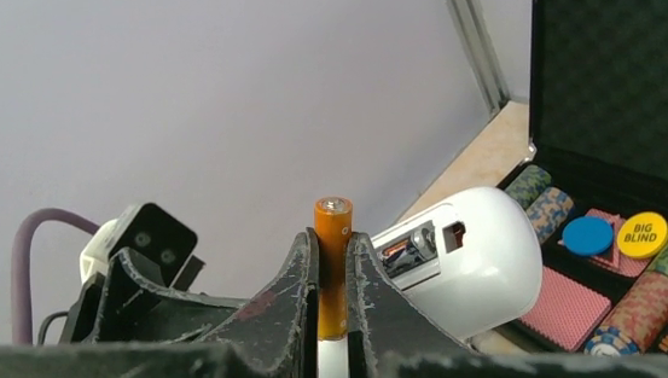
Prompt: How far is the spot at pixel (236,103) to the rigid orange battery @ (332,221)?
Response: Roughly 498 millimetres.

Prompt: How far is the spot at pixel (346,176) to the spot at pixel (371,266)?
Response: Roughly 618 millimetres.

Prompt: How far is the spot at pixel (564,314) to the spot at pixel (185,230)?
Response: Roughly 371 millimetres.

Prompt: How far is the spot at pixel (336,243) to the spot at pixel (646,221)?
Response: Roughly 477 millimetres.

Prompt: What's the range from the camera to the rigid orange battery @ (332,221)?
Response: 137 millimetres.

Prompt: Estimate depth: the spot at pixel (646,221).
Response: Depth: 503 millimetres.

Prompt: Can you tell if the spot at pixel (185,230) is closer to the camera than the spot at pixel (564,314)? Reply YES or NO.
Response: YES.

Prompt: Nearer to camera: the spot at pixel (236,103), or the spot at pixel (371,266)?
Response: The spot at pixel (371,266) is closer.

